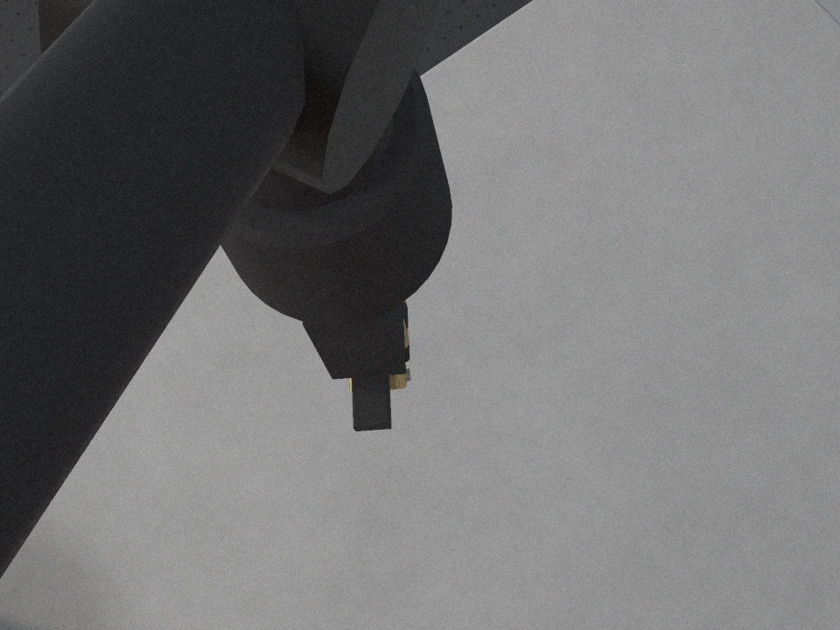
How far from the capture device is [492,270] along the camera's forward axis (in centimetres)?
91.1

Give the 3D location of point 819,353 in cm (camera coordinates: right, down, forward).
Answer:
(19.7, 1.9, 90.0)

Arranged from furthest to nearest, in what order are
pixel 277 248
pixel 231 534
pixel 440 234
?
pixel 231 534
pixel 440 234
pixel 277 248

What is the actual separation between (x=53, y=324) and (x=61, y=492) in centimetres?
57.2

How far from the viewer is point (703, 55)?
0.964 m

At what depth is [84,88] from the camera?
1.134 ft

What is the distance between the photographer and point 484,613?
2.767 ft

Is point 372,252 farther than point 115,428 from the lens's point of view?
No

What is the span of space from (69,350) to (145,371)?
1.918 ft

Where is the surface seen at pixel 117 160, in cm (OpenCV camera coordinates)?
(-5.5, -2.8, 33.4)

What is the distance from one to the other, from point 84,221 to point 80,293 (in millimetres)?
15

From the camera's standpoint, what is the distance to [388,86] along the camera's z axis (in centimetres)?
44.1

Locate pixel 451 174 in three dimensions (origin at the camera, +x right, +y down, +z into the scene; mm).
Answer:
(16, -72, 931)

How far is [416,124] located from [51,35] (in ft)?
0.373

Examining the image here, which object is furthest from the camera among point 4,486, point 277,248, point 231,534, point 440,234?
point 231,534

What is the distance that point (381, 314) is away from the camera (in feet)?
1.815

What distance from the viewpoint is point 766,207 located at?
0.930 m

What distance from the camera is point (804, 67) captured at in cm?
96.3

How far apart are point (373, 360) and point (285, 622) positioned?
27.7cm

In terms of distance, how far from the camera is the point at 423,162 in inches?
19.56

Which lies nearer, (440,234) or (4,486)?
(4,486)

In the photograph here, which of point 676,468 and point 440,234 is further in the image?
point 676,468

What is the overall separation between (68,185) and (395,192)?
17.9cm
